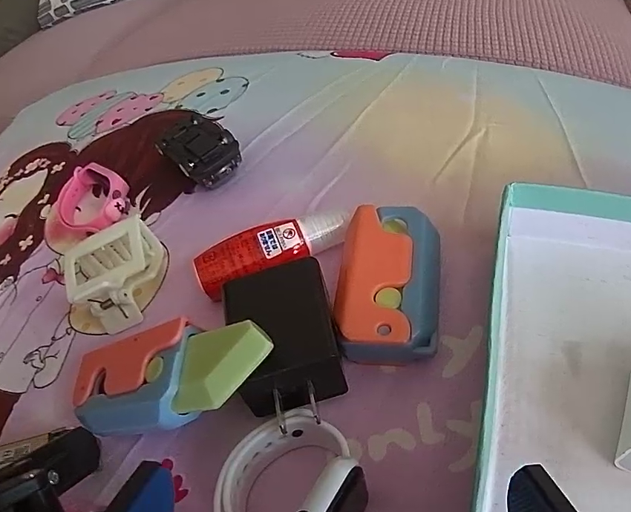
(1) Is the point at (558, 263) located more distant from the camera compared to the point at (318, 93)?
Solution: No
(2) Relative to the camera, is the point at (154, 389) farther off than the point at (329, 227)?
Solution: No
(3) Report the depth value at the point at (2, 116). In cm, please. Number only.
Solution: 67.9
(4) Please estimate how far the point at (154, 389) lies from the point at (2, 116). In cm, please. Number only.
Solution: 81.5
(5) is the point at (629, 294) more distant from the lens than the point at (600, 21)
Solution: No
